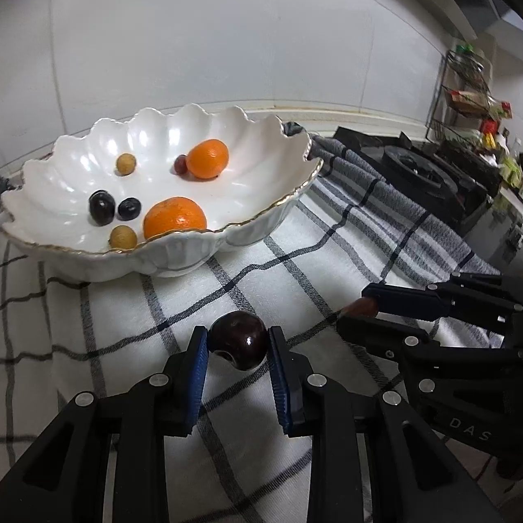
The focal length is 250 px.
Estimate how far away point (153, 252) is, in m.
0.109
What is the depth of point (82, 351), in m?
0.135
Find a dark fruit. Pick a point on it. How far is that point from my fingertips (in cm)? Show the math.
Where the fingertips would meet: at (236, 334), depth ≈ 13.1 cm
Dark fruit: at (238, 337), depth ≈ 10.7 cm
Ahead = object depth - fingertip depth = 10.7 - 13.1 = -2.4 cm
Right of the fingertips ≈ 0.1 cm
Down from the fingertips ≈ -0.5 cm
Total distance = √(ahead² + right² + down²) = √((-2.4)² + 0.1² + (-0.5)²) = 2.5 cm
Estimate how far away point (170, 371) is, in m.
0.089
